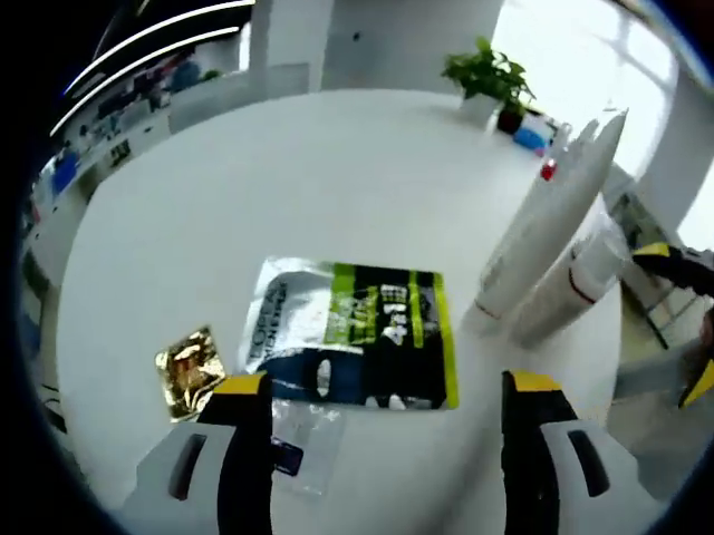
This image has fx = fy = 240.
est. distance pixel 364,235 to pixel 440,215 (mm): 102
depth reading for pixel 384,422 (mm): 132
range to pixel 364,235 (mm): 233
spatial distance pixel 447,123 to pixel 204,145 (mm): 669
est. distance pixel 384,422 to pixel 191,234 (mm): 273
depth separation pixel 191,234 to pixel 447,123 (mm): 389
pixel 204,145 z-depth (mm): 365
